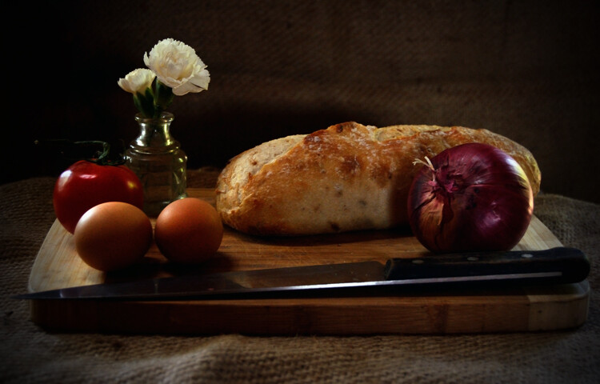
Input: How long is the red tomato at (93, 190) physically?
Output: 6.0 cm
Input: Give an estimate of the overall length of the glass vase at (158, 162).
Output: 6.7 cm
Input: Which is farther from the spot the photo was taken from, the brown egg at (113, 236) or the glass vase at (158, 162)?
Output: the glass vase
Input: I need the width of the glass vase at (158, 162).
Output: 4.3 cm
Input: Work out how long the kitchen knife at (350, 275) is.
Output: 34.6 cm
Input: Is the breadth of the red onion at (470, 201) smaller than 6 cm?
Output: no
